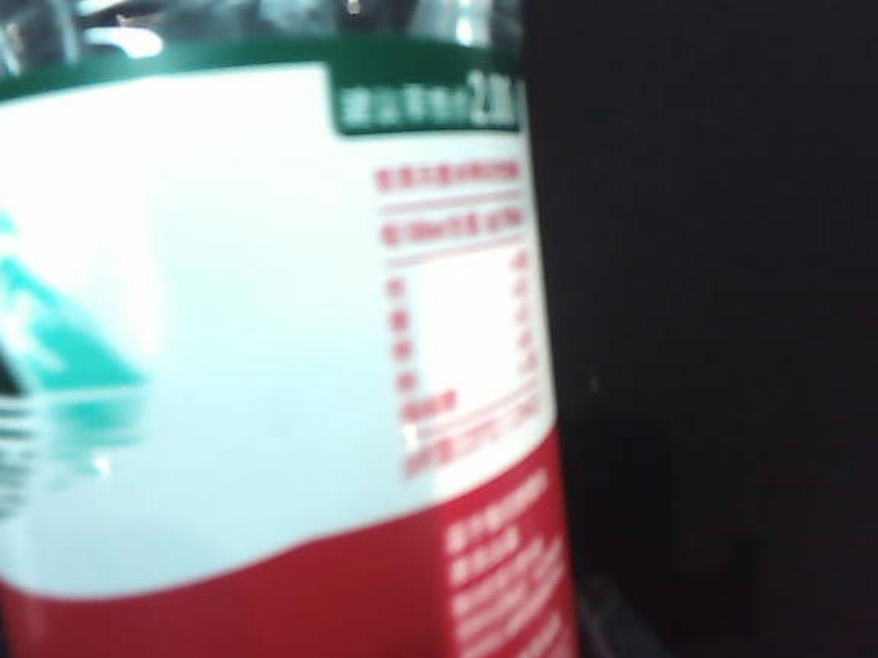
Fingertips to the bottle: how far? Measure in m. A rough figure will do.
0.06m.
